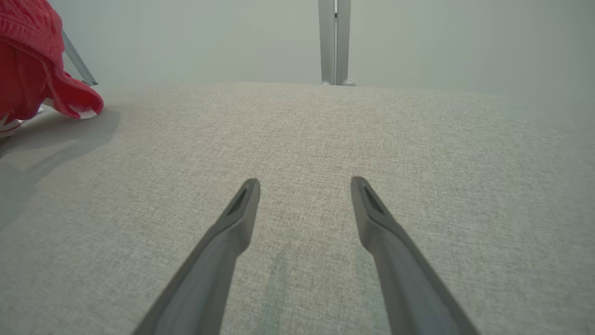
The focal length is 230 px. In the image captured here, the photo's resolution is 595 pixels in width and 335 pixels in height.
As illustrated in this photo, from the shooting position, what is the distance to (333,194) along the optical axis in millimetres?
165

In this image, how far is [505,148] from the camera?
18.7 cm

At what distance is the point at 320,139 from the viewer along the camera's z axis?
0.706 feet

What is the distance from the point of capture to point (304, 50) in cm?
60.0

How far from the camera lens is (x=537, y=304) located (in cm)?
10.6

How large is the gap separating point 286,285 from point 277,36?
0.623 metres

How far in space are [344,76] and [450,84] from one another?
0.852 feet

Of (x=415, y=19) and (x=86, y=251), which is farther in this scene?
(x=415, y=19)

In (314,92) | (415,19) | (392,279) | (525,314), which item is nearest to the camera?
(392,279)

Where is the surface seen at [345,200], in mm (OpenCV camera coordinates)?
(34, 24, 161)

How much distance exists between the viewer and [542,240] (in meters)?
0.127

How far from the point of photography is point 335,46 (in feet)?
1.899

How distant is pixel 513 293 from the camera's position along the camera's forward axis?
11.0 centimetres

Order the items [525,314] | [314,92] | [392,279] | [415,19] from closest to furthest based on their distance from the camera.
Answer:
[392,279] → [525,314] → [314,92] → [415,19]

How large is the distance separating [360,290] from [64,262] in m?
0.196

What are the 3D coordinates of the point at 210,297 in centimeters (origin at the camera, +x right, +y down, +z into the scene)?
(-2.3, 3.5, 6.1)

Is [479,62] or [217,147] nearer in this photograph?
[217,147]

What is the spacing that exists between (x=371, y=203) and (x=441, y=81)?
0.603 metres

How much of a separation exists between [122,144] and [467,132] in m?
0.354

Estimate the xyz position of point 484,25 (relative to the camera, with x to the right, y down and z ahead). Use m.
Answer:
(0.388, -0.292, 0.454)

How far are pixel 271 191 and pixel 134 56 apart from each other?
3.000ft

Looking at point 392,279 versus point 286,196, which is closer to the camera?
point 392,279

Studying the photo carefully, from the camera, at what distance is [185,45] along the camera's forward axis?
2.282 feet
